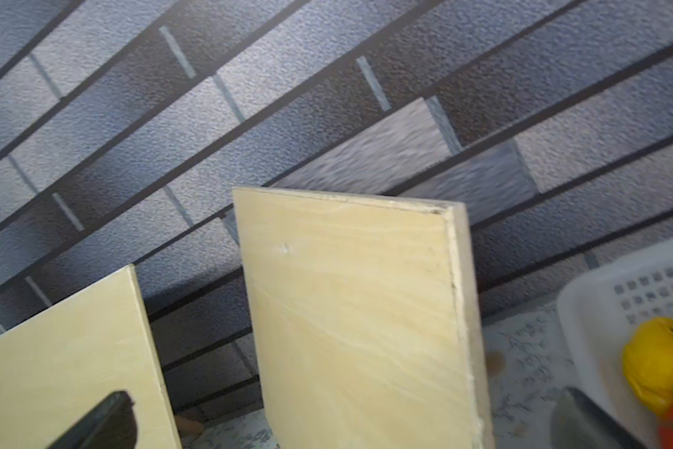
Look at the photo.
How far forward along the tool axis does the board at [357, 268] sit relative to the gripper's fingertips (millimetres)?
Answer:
The board at [357, 268] is 119 mm ahead.
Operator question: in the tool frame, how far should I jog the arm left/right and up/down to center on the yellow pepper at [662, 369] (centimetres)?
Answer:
The alignment correction needed for the yellow pepper at [662, 369] in the gripper's own frame is 23.0 cm right and 16.5 cm down.
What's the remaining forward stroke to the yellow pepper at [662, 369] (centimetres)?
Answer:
Looks like 15.2 cm.
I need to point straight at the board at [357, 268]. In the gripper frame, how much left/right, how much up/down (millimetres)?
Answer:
The sideways and vertical offset from the gripper's axis to the board at [357, 268] is 8 mm right and 56 mm down.
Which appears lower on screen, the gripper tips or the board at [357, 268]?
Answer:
The gripper tips are lower in the picture.
